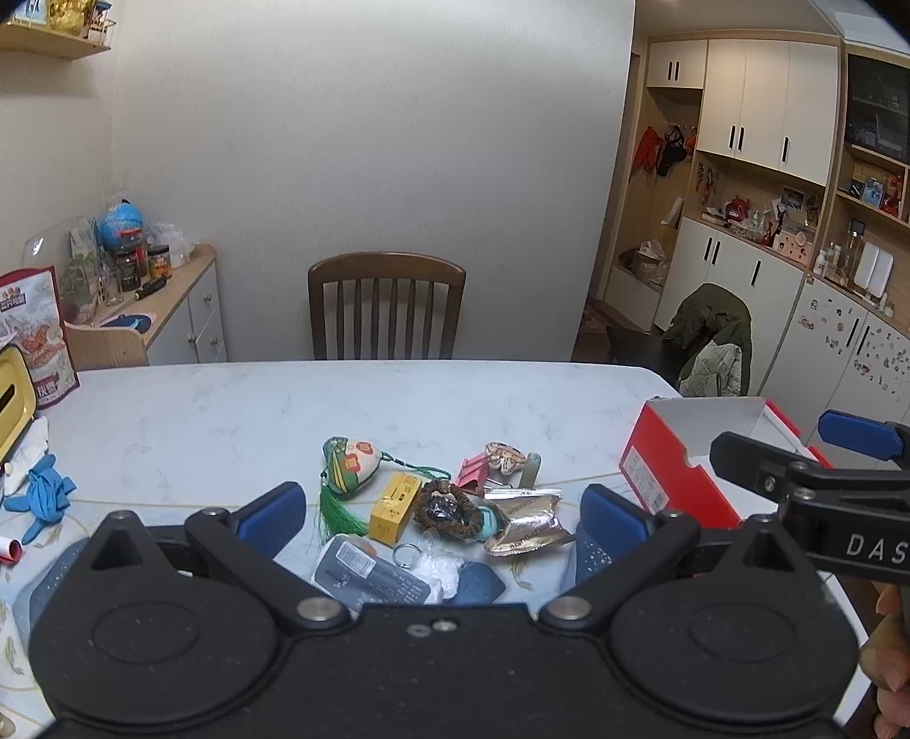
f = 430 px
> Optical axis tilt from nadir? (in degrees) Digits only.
60
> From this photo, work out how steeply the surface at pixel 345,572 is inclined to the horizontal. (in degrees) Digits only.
54
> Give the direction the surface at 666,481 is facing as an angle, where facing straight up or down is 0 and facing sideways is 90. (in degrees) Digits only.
90
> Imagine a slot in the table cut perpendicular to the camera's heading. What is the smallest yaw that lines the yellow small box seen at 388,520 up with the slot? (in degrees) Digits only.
75
